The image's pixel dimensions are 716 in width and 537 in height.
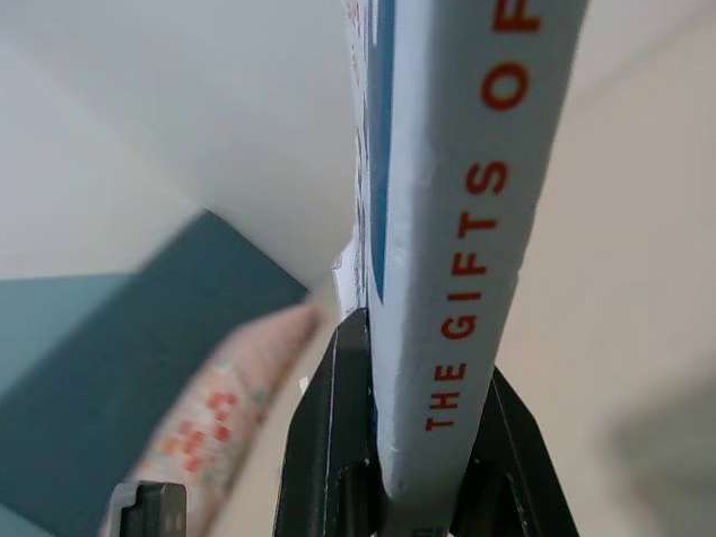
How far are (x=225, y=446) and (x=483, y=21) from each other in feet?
3.096

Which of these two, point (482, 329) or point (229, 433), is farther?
point (229, 433)

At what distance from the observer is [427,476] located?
6.2 cm

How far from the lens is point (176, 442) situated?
35.16 inches

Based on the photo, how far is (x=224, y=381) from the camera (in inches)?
38.07

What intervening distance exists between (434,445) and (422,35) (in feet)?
0.156

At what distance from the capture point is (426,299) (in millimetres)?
50

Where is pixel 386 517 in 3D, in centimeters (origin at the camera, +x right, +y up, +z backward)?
(0.4, -3.6, -6.7)

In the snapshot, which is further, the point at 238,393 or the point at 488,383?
the point at 238,393

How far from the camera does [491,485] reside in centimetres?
6.5

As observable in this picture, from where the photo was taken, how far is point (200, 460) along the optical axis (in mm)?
850

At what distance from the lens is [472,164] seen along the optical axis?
4.1 centimetres

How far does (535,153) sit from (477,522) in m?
0.054

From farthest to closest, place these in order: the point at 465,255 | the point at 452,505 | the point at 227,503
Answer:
the point at 227,503 > the point at 452,505 > the point at 465,255

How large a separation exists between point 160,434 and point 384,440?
1.040 metres

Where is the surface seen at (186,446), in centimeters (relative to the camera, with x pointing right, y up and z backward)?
(-32.7, -34.0, -87.7)

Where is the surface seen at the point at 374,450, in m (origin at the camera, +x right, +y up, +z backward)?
(0.002, -0.026, -0.065)

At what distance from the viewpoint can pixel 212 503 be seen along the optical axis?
819 mm

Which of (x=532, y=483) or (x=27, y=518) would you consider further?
(x=27, y=518)

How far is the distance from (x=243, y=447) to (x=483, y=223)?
936 millimetres

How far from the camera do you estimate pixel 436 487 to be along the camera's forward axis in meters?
0.064

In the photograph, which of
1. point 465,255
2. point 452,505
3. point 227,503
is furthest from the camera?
point 227,503
